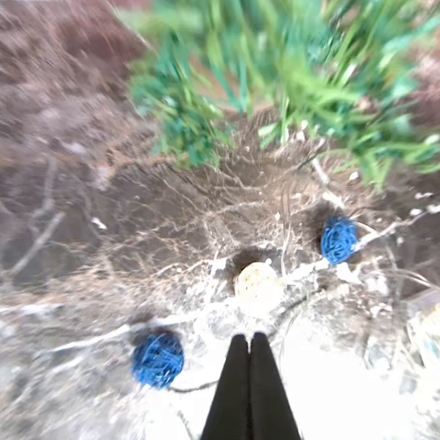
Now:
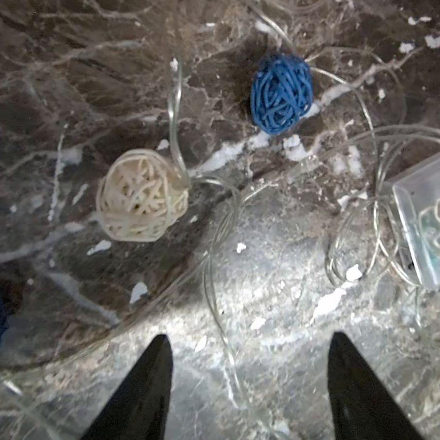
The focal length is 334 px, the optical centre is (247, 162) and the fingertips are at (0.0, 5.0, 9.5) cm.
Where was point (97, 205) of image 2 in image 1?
[233, 294]
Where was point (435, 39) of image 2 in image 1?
[435, 207]
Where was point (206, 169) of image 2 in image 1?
[290, 278]
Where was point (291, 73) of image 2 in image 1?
[345, 230]
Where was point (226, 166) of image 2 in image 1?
[302, 278]
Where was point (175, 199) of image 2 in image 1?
[276, 296]
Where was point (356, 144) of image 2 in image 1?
[383, 274]
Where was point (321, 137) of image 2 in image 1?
[360, 265]
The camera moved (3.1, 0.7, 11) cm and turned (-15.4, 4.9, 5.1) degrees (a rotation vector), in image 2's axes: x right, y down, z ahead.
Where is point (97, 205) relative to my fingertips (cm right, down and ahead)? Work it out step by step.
In image 1: (233, 294)
Lens distortion: small
Without the rotation = (233, 294) rotated by (15.4, -4.9, -5.1) degrees = (213, 200)
Shift in x = 213 - 97 = 116 px
Pixels from centre = 213 - 247 = -34 px
Depth = (focal length × move right - pixels from centre × move ahead) / shift = (334 × 3.1 - (-34) × 11) / 116 = (1035.4 - (-374)) / 116 = 1409.4 / 116 = 12.2 cm
Right of the camera = (x - centre x) × depth / focal length = (97 - 247) × 12.2 / 334 = -5.5 cm
Down from the camera = (y - centre y) × depth / focal length = (205 - 162) × 12.2 / 334 = 1.6 cm
From the fingertips = (right, down, depth) - fingertips = (-5.5, 1.6, 12.2) - (0.0, 5.0, 9.5) = (-5.5, -3.4, 2.7) cm
Between the fingers? no
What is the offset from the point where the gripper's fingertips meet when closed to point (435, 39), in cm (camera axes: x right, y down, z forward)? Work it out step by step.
In image 1: (435, 207)
Lens distortion: small, but non-square pixels can throw off triangulation
Depth by eye ≈ 17.7 cm
Right of the camera ≈ 10.0 cm
Down from the camera ≈ -6.1 cm
From the fingertips = (right, down, depth) - fingertips = (10.0, -6.1, 17.7) - (0.0, 5.0, 9.5) = (10.0, -11.1, 8.2) cm
Between the fingers? no
